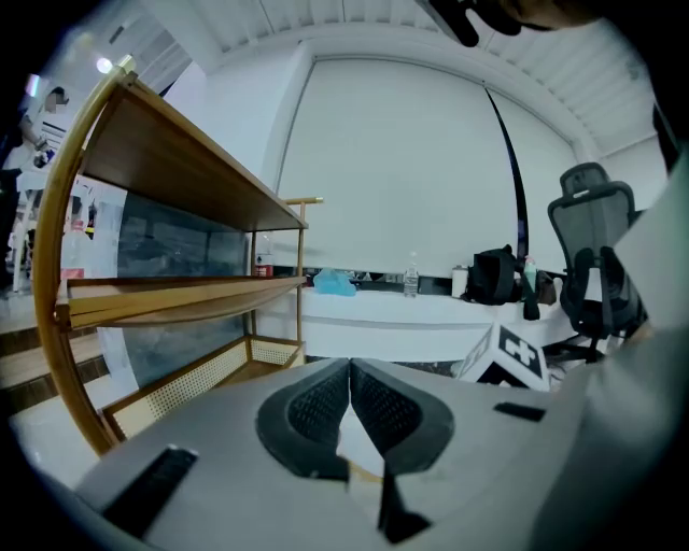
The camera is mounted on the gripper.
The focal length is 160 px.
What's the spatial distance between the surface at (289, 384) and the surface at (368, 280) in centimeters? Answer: 89.9 cm
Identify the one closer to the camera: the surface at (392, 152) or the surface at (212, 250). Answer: the surface at (212, 250)
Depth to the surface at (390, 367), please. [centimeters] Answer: 8.7 cm
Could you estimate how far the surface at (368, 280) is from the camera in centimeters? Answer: 94.8 cm
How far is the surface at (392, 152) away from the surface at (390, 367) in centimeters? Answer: 113.9 cm
